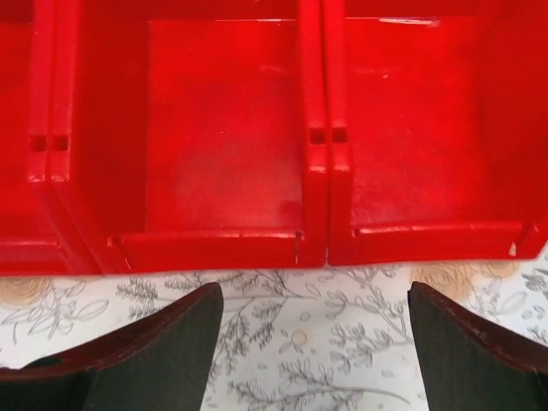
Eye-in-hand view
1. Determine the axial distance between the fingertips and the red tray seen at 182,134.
Approx. 0.132m
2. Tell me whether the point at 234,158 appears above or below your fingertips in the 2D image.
Above
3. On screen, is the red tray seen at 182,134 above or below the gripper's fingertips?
Above
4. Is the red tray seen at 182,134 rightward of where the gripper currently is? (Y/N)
N
